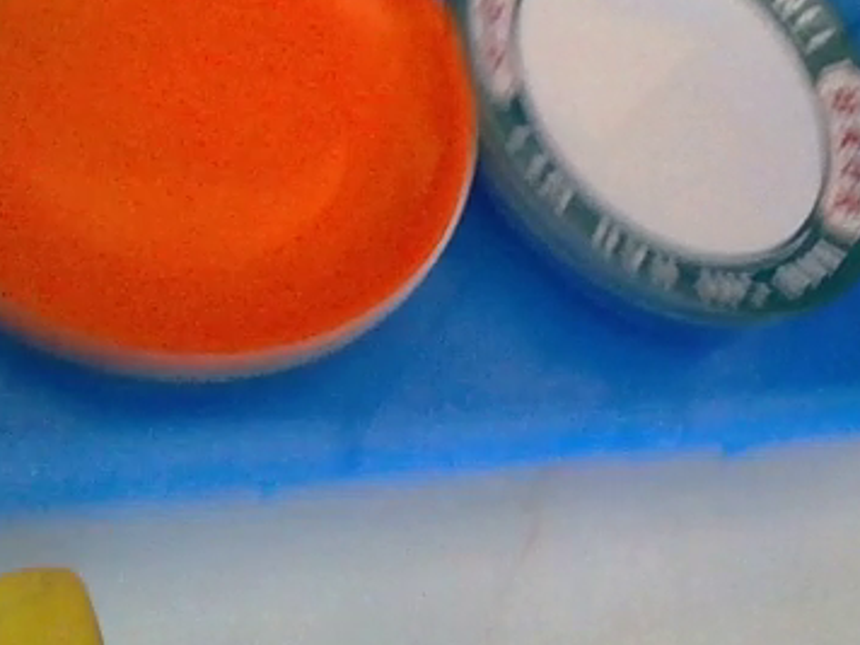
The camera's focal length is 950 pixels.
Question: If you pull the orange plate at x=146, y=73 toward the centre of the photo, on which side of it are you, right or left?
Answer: Right

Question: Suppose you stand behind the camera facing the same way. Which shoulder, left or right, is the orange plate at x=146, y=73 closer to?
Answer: Left

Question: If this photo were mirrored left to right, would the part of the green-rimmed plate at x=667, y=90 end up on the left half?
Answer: Yes

